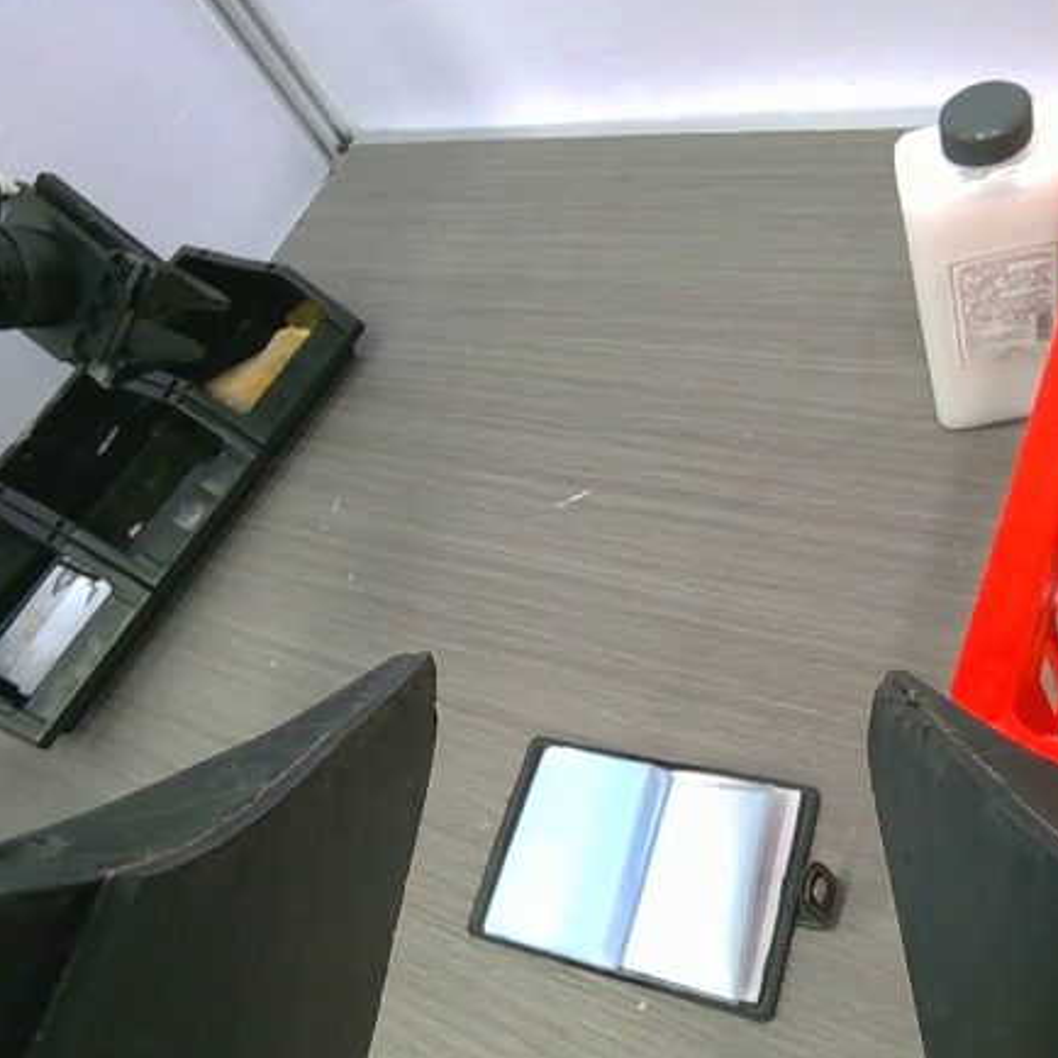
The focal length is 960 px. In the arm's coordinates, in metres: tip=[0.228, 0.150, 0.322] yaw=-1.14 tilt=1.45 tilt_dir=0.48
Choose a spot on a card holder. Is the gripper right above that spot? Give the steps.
Card holder: pixel (656, 876)
Spot straight below the gripper: (921, 994)
Error right in the image ≈ -0.114 m
Error up in the image ≈ 0.057 m
Image right, in the arm's axes = (cos(yaw), sin(yaw)) = (cos(-1.14), sin(-1.14)) = (0.418, -0.909)
Image up, in the arm's axes = (-sin(yaw), cos(yaw)) = (0.909, 0.418)
Move = error right · image right + error up · image up = -0.114 · (0.418, -0.909) + 0.057 · (0.909, 0.418) = (0.004, 0.127) m
Goal = tip + move = (0.228, 0.150) + (0.004, 0.127) = (0.232, 0.277) m
Distance to move = √(0.004² + 0.127²) = 0.127 m
Lined up (within 0.02 m)? 0.127 ≥ 0.02, so no
